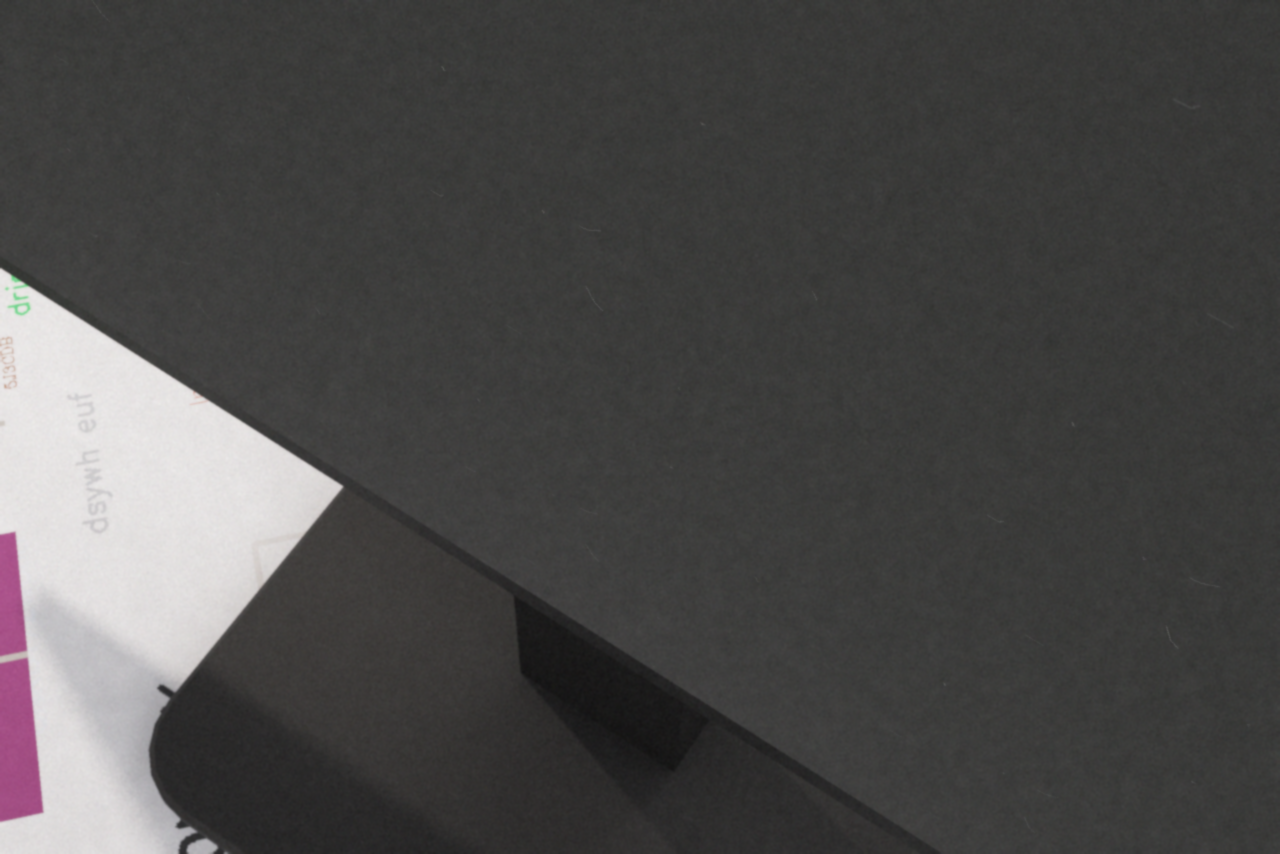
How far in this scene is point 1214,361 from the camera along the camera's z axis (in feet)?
0.806

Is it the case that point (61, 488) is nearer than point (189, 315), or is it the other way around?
point (189, 315)

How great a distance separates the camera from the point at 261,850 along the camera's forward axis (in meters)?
0.554

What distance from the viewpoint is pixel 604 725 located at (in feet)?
1.876

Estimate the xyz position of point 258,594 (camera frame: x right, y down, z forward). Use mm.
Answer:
(-117, 51, 591)

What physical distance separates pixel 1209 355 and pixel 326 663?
1.255 ft

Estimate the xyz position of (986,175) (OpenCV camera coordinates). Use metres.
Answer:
(0.044, -0.032, 0.243)

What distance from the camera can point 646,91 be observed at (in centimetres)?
27.4

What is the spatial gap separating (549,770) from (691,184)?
314 mm

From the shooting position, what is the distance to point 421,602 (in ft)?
1.936

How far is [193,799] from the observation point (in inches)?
22.07

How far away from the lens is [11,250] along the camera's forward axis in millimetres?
511

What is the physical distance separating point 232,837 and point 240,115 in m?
0.267

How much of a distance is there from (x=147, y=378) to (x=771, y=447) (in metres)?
0.349

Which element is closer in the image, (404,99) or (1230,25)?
(1230,25)

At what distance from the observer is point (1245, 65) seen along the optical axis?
203mm

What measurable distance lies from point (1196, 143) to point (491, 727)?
1.282ft

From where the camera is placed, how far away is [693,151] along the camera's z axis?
0.914 ft

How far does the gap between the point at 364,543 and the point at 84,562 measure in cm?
8.9

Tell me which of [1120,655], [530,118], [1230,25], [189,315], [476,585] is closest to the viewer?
[1230,25]

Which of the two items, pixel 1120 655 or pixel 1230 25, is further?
pixel 1120 655

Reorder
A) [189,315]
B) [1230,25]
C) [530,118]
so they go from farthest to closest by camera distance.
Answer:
[189,315] > [530,118] > [1230,25]

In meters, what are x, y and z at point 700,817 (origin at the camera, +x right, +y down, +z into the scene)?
(0.018, 0.114, 0.562)
